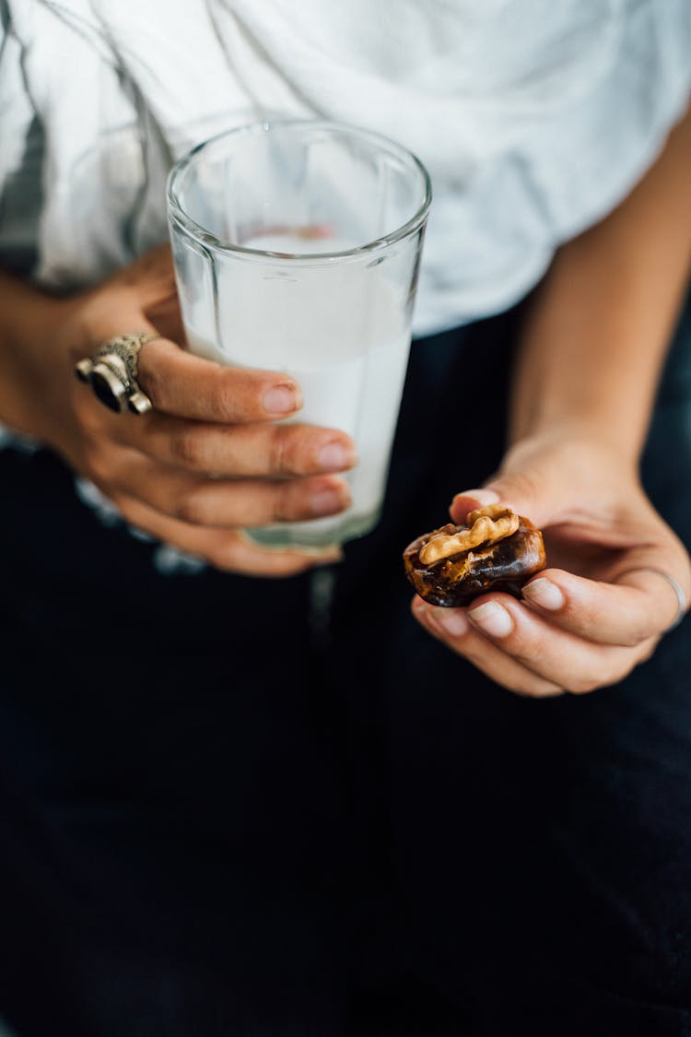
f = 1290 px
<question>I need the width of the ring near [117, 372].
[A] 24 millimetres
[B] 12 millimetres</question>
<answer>A</answer>
